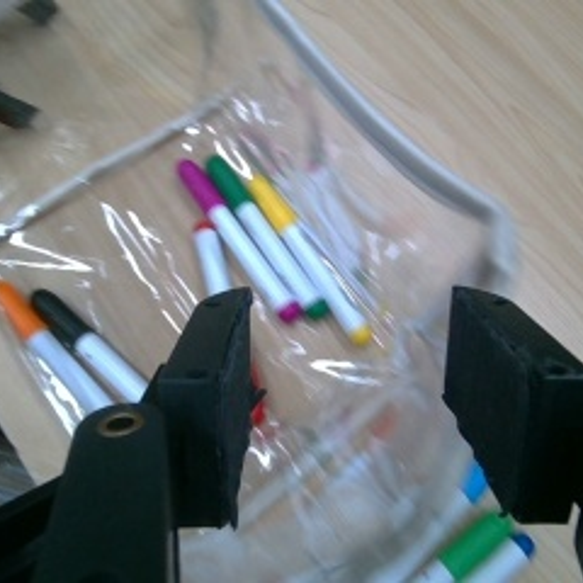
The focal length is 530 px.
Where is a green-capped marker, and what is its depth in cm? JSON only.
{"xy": [224, 178], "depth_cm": 35.1}
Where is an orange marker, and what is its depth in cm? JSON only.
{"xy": [42, 346], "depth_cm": 30.8}
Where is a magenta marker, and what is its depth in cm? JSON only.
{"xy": [278, 297], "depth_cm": 32.5}
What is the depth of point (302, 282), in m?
0.329
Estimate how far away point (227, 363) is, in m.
0.078
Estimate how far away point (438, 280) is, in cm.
35.2
